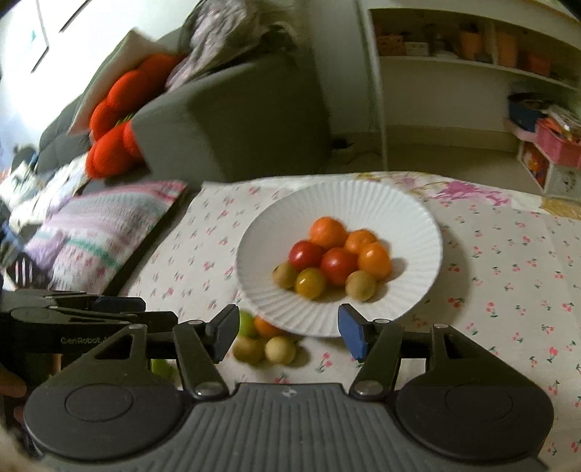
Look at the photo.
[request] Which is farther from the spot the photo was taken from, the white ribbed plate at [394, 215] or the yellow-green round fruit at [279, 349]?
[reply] white ribbed plate
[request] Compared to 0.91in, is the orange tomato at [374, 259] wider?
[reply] Yes.
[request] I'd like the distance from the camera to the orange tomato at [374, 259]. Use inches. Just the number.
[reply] 9.3
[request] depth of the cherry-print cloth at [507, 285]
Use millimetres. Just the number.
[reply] 221
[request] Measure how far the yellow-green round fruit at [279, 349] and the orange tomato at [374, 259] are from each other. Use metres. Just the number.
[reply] 0.117
